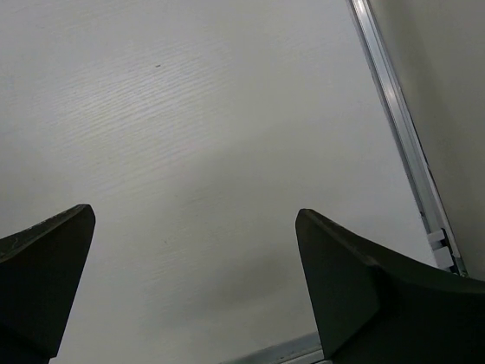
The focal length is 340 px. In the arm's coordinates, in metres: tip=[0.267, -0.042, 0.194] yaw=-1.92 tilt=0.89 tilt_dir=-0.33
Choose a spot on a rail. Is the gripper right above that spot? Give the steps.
Rail: at (390, 104)
Going straight down, the gripper lands at: (207, 196)
Offset right in the picture ≈ 0.191 m
Offset up in the picture ≈ 0.097 m
Picture right, in the arm's axes = (cos(yaw), sin(yaw)) = (cos(-1.92), sin(-1.92)) = (-0.342, -0.940)
Picture up, in the arm's axes = (-sin(yaw), cos(yaw)) = (0.940, -0.342)
Move = offset right · picture right + offset up · picture up = 0.191 · (-0.342, -0.940) + 0.097 · (0.940, -0.342) = (0.026, -0.213) m
Target = tip + move = (0.267, -0.042) + (0.026, -0.213) = (0.293, -0.255) m
Distance to move = √(0.026² + (-0.213)²) = 0.215 m
Lined up (within 0.02 m)? 0.215 ≥ 0.02, so no
